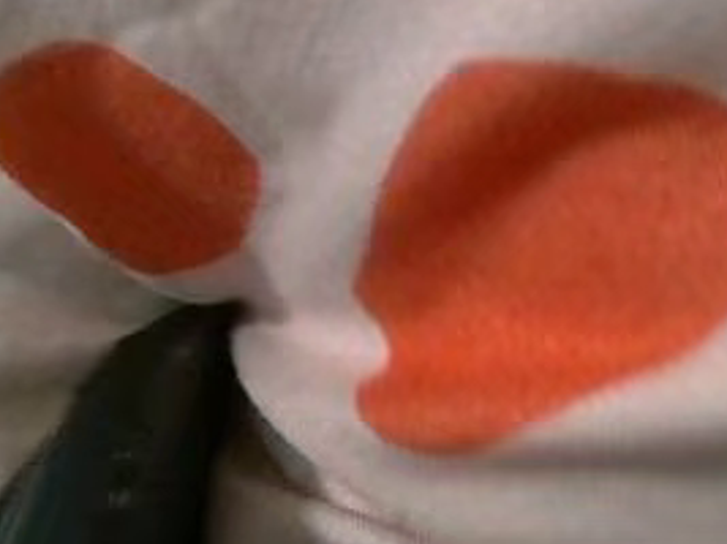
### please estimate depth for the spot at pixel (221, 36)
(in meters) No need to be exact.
0.07

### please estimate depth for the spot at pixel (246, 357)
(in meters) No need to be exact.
0.09

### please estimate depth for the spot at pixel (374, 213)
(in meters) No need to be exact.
0.07

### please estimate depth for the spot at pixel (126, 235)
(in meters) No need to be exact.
0.08

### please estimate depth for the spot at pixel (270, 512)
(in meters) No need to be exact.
0.10

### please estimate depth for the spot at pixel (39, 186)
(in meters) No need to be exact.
0.09

